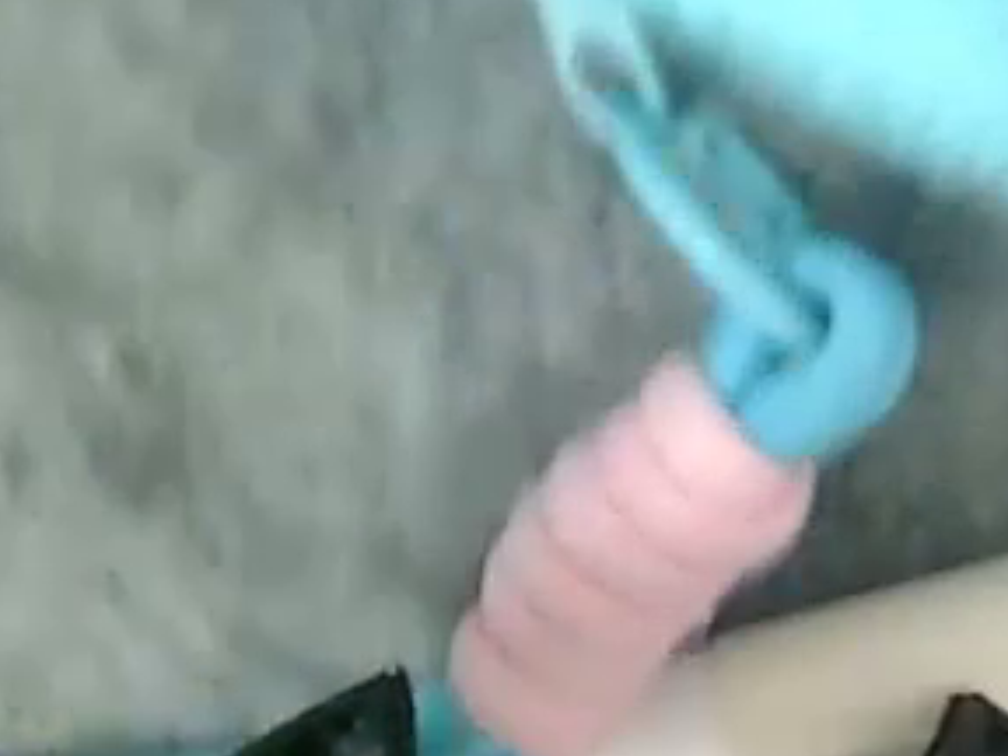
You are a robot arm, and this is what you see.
To pick up the pink bead @ (649, 519), how wide is it across? Answer in a sentence.
The physical width of the pink bead @ (649, 519) comes out to 0.6 in.
How far does the pink bead @ (649, 519) lie from the point of view of this shot? Answer in a sentence.
The z-distance from the camera to the pink bead @ (649, 519) is 4.6 in.
